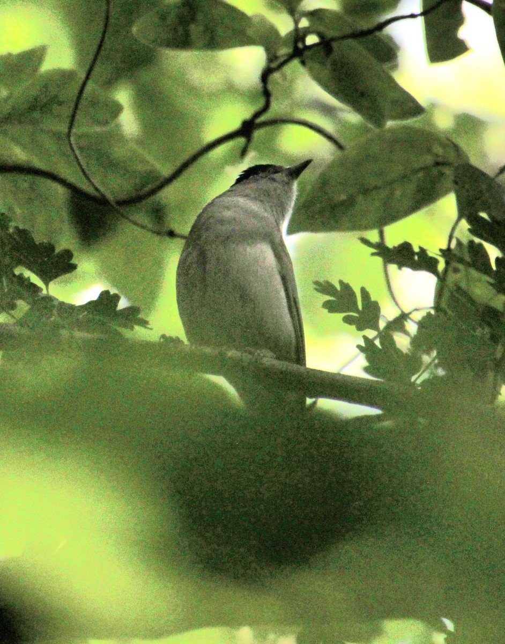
The photo places the thin twig at (387,274) at a depth of 48.7 centimeters.
Measured from the camera, the bird is 57.1 centimeters away.
The distance separating the leaf at (379,181) and the thin twig at (387,274) is roughly 5.5 centimeters.
From the surface at (5,119) to the bird at (245,279) it is 16.2 centimeters.
The leaf at (379,181) appears at a camera distance of 44.4 centimeters.
The distance from the camera to the surface at (345,73) is 45.8 centimeters.
